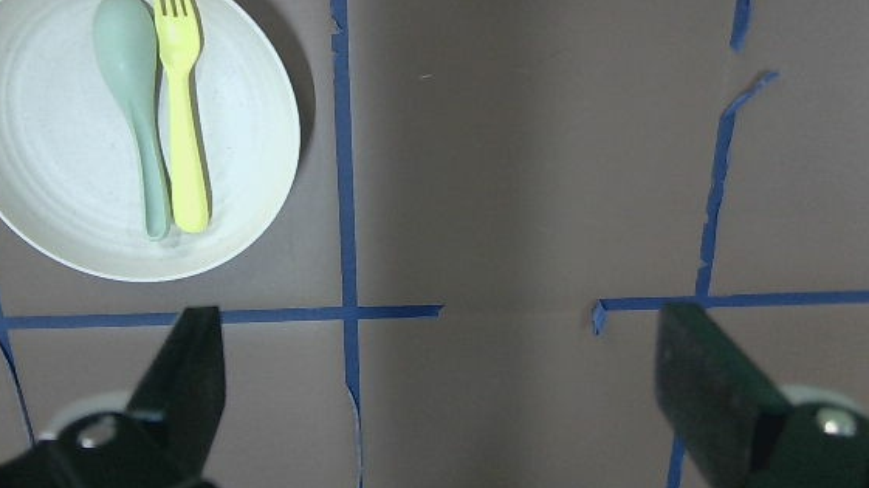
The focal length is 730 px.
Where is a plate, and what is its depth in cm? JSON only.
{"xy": [48, 151], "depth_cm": 44.8}
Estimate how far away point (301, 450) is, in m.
0.528
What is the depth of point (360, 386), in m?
0.511
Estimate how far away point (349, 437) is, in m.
0.526
